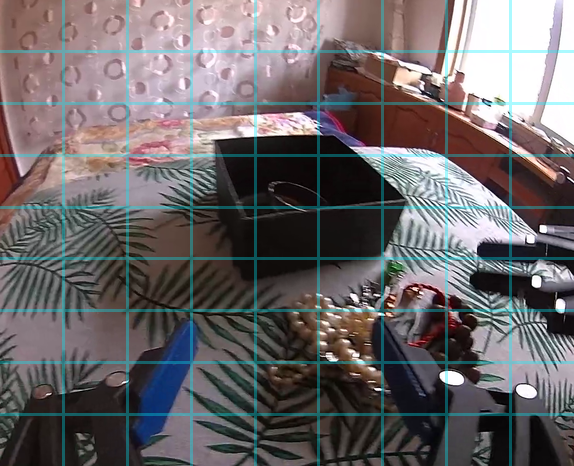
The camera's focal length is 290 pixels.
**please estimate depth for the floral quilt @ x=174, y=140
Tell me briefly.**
I'd estimate 1087 mm.

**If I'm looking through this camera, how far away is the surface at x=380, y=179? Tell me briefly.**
Roughly 229 mm.

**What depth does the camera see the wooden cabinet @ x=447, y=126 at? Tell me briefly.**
Roughly 1246 mm.

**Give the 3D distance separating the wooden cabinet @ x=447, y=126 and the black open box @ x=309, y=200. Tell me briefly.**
Close to 1376 mm.

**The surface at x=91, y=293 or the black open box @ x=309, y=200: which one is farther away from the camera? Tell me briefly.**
The black open box @ x=309, y=200 is the more distant one.

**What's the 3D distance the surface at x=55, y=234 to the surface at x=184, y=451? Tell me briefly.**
230 mm

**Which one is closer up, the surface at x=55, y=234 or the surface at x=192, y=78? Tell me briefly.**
The surface at x=55, y=234 is in front.

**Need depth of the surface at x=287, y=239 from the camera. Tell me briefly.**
The depth is 184 mm.

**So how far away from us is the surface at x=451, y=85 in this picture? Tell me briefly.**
Roughly 1323 mm from the viewpoint.

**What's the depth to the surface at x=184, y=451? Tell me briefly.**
106 mm from the camera.

